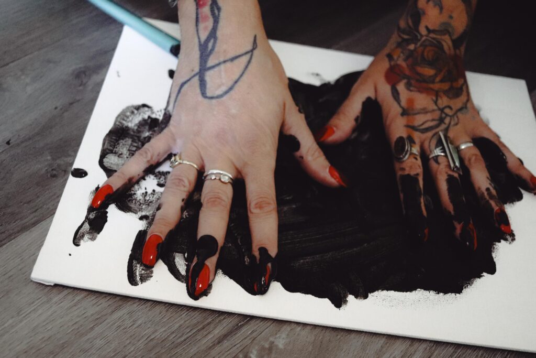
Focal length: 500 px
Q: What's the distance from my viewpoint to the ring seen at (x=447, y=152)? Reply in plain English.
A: I'd say 30.2 cm.
